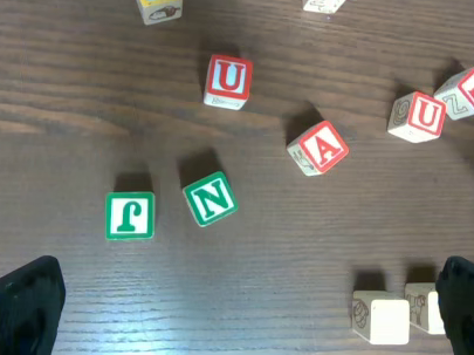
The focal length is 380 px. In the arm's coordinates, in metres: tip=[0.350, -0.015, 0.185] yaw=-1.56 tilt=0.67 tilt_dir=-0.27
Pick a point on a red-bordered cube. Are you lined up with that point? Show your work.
Red-bordered cube: pixel (229, 69)
Where the gripper would land, going straight down: (190, 235)
Offset right in the image ≈ 0.022 m
Offset up in the image ≈ 0.119 m
Image right, in the arm's axes = (cos(yaw), sin(yaw)) = (cos(-1.56), sin(-1.56)) = (0.011, -1.000)
Image up, in the arm's axes = (-sin(yaw), cos(yaw)) = (1.000, 0.011)
Move = offset right * image right + offset up * image up = 0.022 * (0.011, -1.000) + 0.119 * (1.000, 0.011) = (0.119, -0.021) m
New position = tip + move = (0.350, -0.015) + (0.119, -0.021) = (0.469, -0.036) m
Distance to move = sqrt(0.119^2 + (-0.021)^2) = 0.121 m
Lined up (within 0.02 m)? 0.121 >= 0.02, so no
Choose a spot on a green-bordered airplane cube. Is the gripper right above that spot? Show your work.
Green-bordered airplane cube: pixel (131, 207)
Where the gripper would land, going straight down: (190, 235)
Offset right in the image ≈ -0.041 m
Offset up in the image ≈ 0.019 m
Image right, in the arm's axes = (cos(yaw), sin(yaw)) = (cos(-1.56), sin(-1.56)) = (0.011, -1.000)
Image up, in the arm's axes = (-sin(yaw), cos(yaw)) = (1.000, 0.011)
Move = offset right * image right + offset up * image up = -0.041 * (0.011, -1.000) + 0.019 * (1.000, 0.011) = (0.019, 0.041) m
New position = tip + move = (0.350, -0.015) + (0.019, 0.041) = (0.369, 0.026) m
Distance to move = sqrt(0.019^2 + 0.041^2) = 0.045 m
Lined up (within 0.02 m)? 0.045 >= 0.02, so no
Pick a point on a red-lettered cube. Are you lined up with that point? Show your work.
Red-lettered cube: pixel (417, 115)
Where the gripper would land, going straight down: (190, 235)
Offset right in the image ≈ 0.172 m
Offset up in the image ≈ 0.093 m
Image right, in the arm's axes = (cos(yaw), sin(yaw)) = (cos(-1.56), sin(-1.56)) = (0.011, -1.000)
Image up, in the arm's axes = (-sin(yaw), cos(yaw)) = (1.000, 0.011)
Move = offset right * image right + offset up * image up = 0.172 * (0.011, -1.000) + 0.093 * (1.000, 0.011) = (0.095, -0.171) m
New position = tip + move = (0.350, -0.015) + (0.095, -0.171) = (0.445, -0.186) m
Distance to move = sqrt(0.095^2 + (-0.171)^2) = 0.196 m
Lined up (within 0.02 m)? 0.196 >= 0.02, so no
